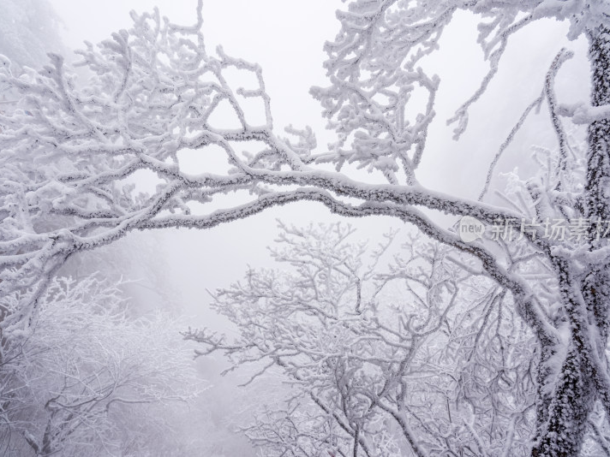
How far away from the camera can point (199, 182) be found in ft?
7.09

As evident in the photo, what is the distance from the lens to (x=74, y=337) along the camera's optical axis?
29.3 ft

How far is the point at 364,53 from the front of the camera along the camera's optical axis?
210 cm

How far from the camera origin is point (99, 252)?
45.8 ft

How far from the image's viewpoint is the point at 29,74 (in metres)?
2.53

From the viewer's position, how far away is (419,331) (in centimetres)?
347

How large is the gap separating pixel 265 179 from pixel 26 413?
1256cm

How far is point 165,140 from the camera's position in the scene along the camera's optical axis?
257cm

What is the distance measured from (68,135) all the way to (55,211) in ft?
1.82

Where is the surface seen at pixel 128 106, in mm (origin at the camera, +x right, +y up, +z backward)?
(-1344, 928, -2353)

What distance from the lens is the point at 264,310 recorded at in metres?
4.92

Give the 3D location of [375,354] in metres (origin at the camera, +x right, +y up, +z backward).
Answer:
(1.30, -2.32, -5.65)

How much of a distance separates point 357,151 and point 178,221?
1384mm

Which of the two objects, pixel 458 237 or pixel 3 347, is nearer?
pixel 458 237

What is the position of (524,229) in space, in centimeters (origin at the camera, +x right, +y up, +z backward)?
(140, -1, -196)

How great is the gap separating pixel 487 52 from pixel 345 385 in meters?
3.55

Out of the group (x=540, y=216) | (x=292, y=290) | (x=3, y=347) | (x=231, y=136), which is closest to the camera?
(x=540, y=216)

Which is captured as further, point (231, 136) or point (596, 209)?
point (231, 136)

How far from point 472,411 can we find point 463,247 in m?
2.71

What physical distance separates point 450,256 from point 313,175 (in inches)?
75.5

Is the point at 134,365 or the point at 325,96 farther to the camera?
the point at 134,365

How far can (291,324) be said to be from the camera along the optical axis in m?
4.64

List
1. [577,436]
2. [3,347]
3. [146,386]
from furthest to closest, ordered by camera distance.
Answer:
1. [146,386]
2. [3,347]
3. [577,436]
